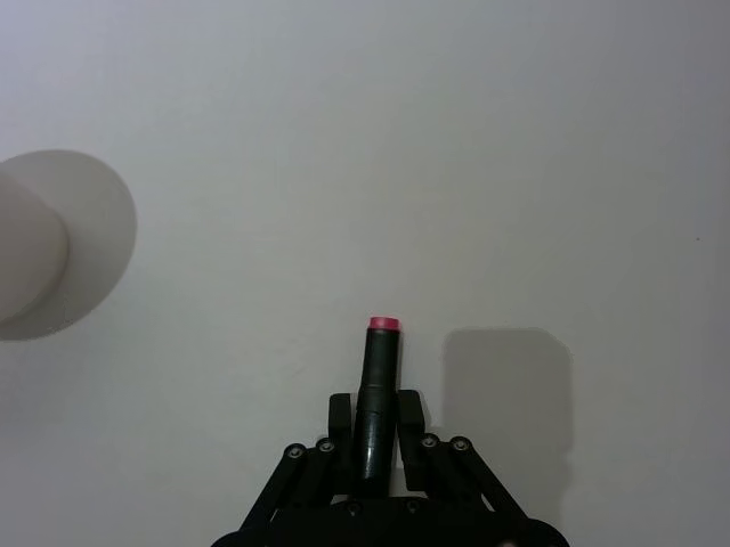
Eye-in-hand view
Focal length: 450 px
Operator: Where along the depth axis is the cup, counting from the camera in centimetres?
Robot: approx. 18.9cm
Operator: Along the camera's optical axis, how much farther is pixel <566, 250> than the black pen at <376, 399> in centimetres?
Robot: approx. 3.3cm
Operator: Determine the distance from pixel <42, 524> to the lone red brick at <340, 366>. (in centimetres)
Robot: I don't see any lone red brick in this image.
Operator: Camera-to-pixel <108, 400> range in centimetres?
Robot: approx. 20.1cm
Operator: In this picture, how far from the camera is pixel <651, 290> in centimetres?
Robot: approx. 21.0cm
